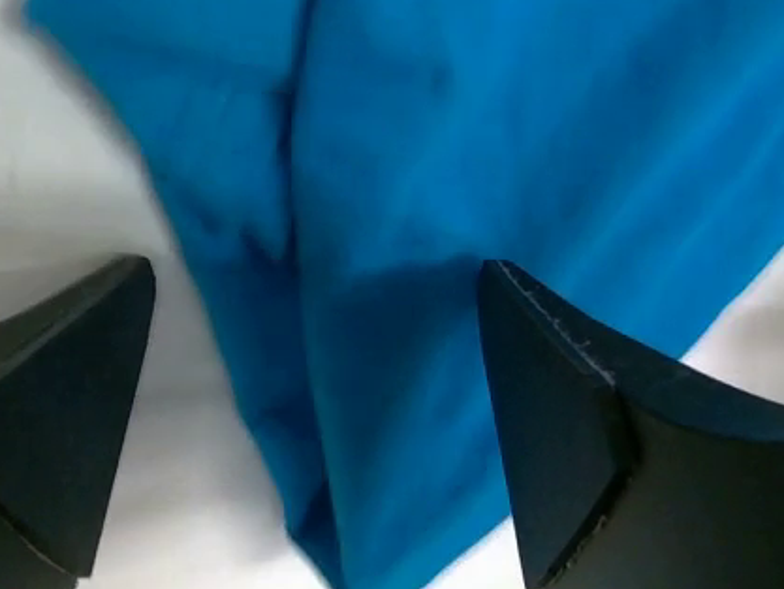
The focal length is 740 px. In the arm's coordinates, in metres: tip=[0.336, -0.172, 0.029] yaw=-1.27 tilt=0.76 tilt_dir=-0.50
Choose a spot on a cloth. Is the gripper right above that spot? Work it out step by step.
Cloth: pixel (316, 375)
Where the gripper would land: (310, 274)
Offset right in the picture ~ -0.002 m
Offset up in the picture ~ -0.020 m
Picture right, in the arm's axes = (cos(yaw), sin(yaw)) = (cos(-1.27), sin(-1.27)) = (0.296, -0.955)
Picture up, in the arm's axes = (-sin(yaw), cos(yaw)) = (0.955, 0.296)
Move = offset right * picture right + offset up * picture up = -0.002 * (0.296, -0.955) + (-0.020) * (0.955, 0.296) = (-0.020, -0.004) m
Goal = tip + move = (0.336, -0.172) + (-0.020, -0.004) = (0.316, -0.176) m
Length of the move = sqrt((-0.020)**2 + (-0.004)**2) = 0.02040 m
Lined up (within 0.02 m)? 0.02040 >= 0.02, so no
